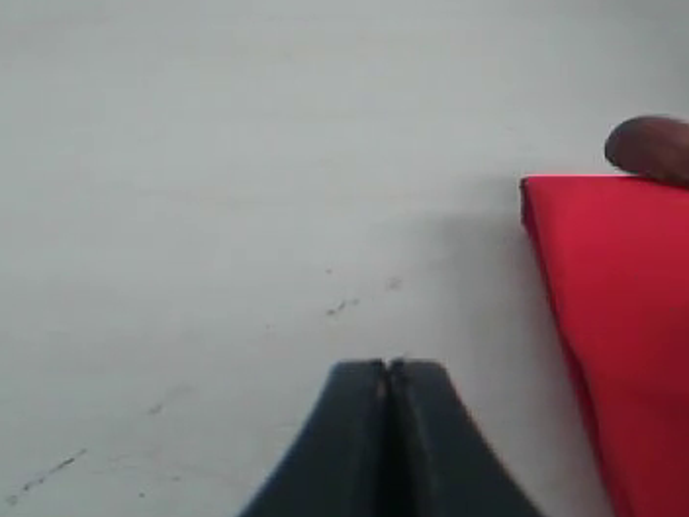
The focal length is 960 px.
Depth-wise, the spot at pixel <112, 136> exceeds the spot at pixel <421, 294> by 101 mm.
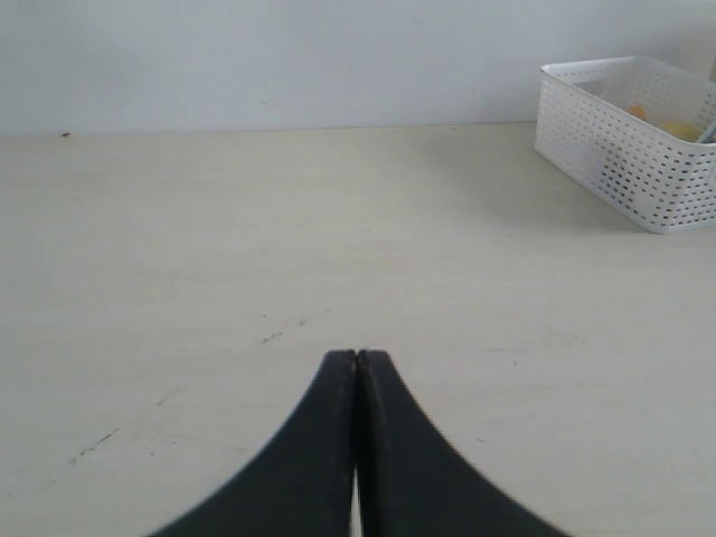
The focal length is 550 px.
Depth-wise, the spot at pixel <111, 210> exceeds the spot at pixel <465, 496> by 448 mm.
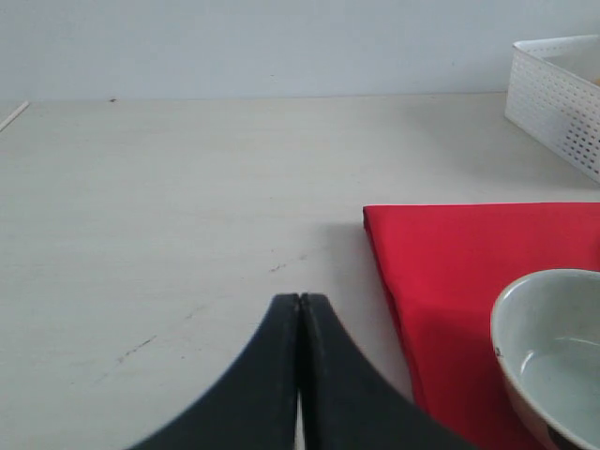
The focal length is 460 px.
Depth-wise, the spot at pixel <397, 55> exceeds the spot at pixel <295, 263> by 251 mm.
